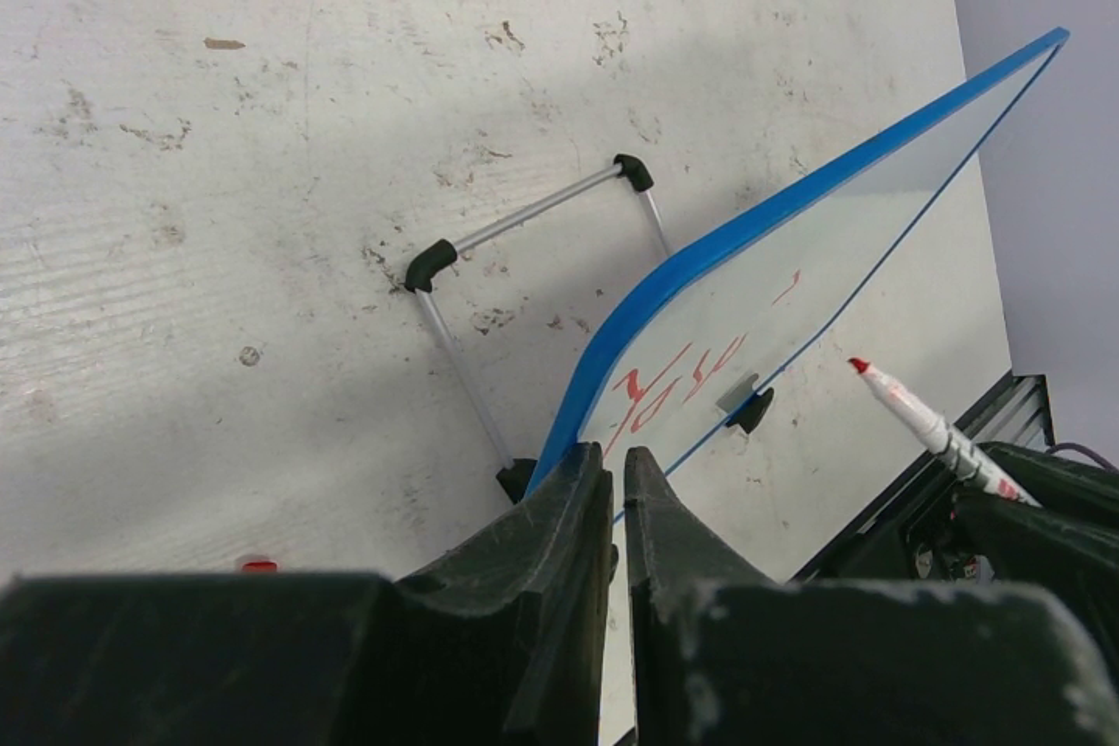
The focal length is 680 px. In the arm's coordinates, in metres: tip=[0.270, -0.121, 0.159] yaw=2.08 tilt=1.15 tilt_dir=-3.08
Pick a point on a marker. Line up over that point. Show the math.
Marker: pixel (976, 470)
Spot straight below the gripper: (352, 446)
Error right in the image ~ 0.126 m
Error up in the image ~ -0.005 m
Image right, in the arm's axes = (cos(yaw), sin(yaw)) = (cos(2.08), sin(2.08)) = (-0.487, 0.873)
Image up, in the arm's axes = (-sin(yaw), cos(yaw)) = (-0.873, -0.487)
Move = error right * image right + error up * image up = 0.126 * (-0.487, 0.873) + (-0.005) * (-0.873, -0.487) = (-0.057, 0.112) m
Goal = tip + move = (0.270, -0.121) + (-0.057, 0.112) = (0.213, -0.009) m
Distance to move = sqrt((-0.057)**2 + 0.112**2) = 0.126 m
Already lined up (within 0.02 m)? 0.126 >= 0.02, so no
